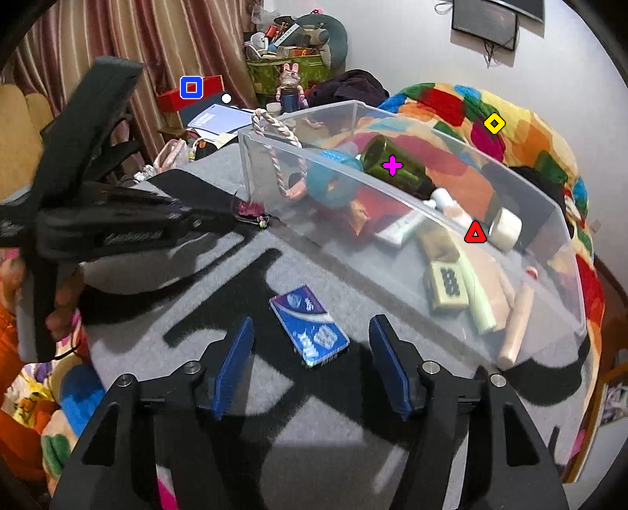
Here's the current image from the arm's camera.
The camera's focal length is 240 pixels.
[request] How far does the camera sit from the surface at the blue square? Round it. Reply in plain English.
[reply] The camera is 76 cm from the surface at the blue square.
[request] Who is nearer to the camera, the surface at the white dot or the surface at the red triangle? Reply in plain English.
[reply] Pretty sure it's the surface at the red triangle.
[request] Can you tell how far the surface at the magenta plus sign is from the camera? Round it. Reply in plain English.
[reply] About 19 cm.
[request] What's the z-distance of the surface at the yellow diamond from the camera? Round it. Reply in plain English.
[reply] Roughly 51 cm.
